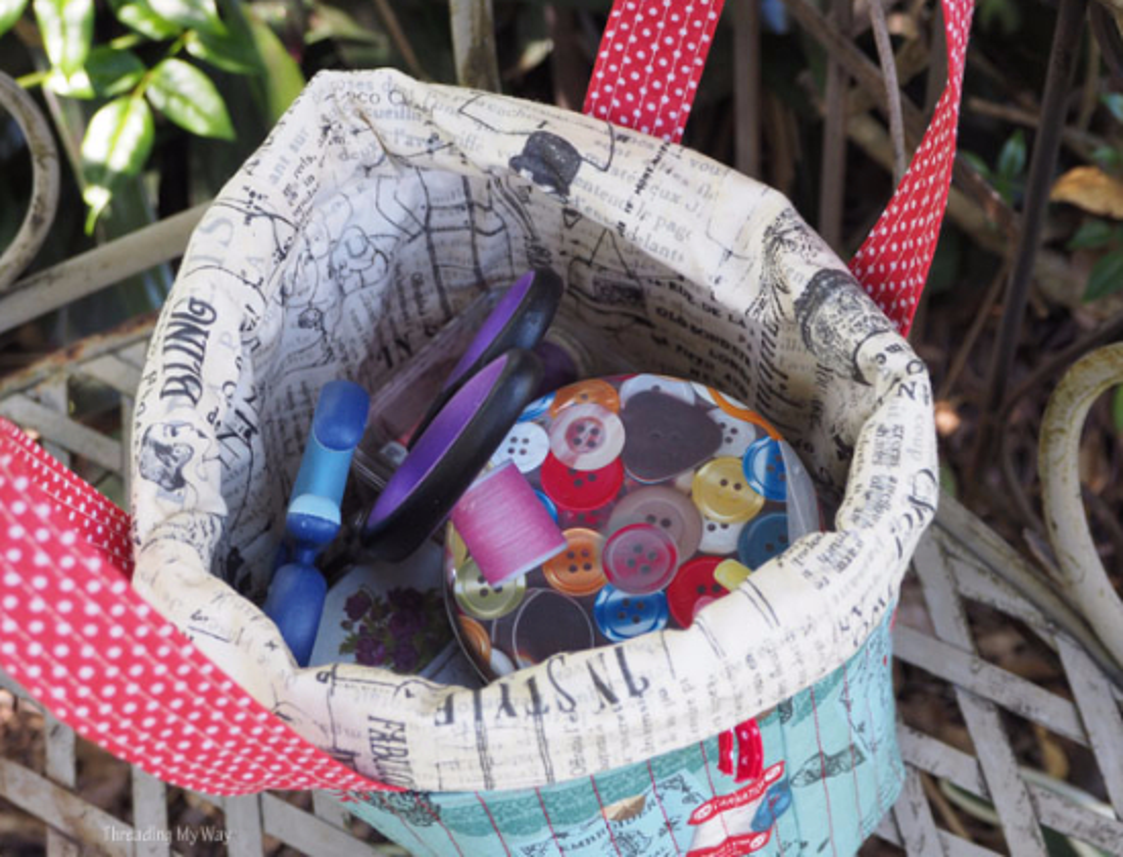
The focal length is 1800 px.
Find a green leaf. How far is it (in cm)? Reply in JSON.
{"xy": [115, 149], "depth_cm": 80.4}
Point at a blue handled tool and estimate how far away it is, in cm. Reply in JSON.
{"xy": [315, 515], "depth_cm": 62.5}
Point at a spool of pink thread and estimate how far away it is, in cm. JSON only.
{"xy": [505, 525], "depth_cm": 63.2}
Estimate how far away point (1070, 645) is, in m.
0.717
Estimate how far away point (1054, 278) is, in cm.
97.8
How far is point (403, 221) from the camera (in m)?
0.708
